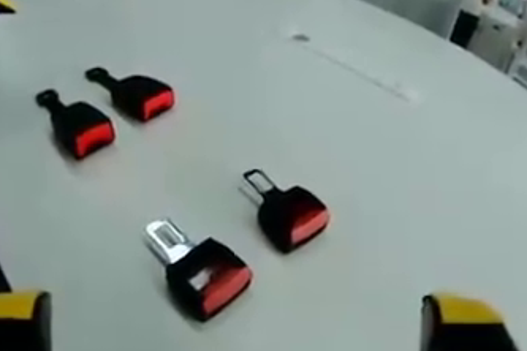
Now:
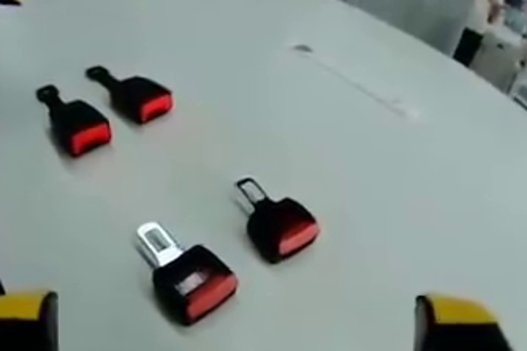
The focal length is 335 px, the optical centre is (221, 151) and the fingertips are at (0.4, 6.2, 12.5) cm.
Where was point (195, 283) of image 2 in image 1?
[208, 278]
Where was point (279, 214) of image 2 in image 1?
[288, 203]
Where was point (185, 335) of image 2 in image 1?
[201, 331]
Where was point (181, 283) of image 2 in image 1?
[194, 278]
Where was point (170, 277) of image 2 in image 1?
[183, 273]
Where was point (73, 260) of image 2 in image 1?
[82, 261]
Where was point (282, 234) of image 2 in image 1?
[293, 223]
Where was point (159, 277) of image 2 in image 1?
[171, 273]
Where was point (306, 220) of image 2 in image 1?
[316, 208]
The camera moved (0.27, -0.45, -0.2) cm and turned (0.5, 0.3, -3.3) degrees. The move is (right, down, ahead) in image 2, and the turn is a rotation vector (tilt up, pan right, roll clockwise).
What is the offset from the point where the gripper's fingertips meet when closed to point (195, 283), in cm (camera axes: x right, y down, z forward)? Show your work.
Same point in image 1: (208, 278)
Lens distortion: small
Corrected for the turn = (208, 278) rotated by (-0.5, -0.3, 3.3) degrees = (199, 280)
Shift in x = 199 - 195 = 4 px, too small to triangulate
Estimated depth ≈ 21.7 cm
Right of the camera ≈ -1.8 cm
Down from the camera ≈ 9.1 cm
Offset = (right, down, depth) - fingertips = (-1.8, 9.1, 21.7) - (0.4, 6.2, 12.5) = (-2.2, 2.9, 9.2) cm
If I closed now, would that point be between the fingertips? no
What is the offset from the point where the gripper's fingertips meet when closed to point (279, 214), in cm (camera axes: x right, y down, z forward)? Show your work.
Same point in image 1: (288, 203)
Lens distortion: small
Corrected for the turn = (288, 203) rotated by (-0.5, -0.3, 3.3) degrees = (283, 210)
Shift in x = 283 - 279 = 4 px, too small to triangulate
Estimated depth ≈ 27.3 cm
Right of the camera ≈ 4.8 cm
Down from the camera ≈ 5.3 cm
Offset = (right, down, depth) - fingertips = (4.8, 5.3, 27.3) - (0.4, 6.2, 12.5) = (4.4, -0.9, 14.8) cm
If I closed now, would that point be between the fingertips? no
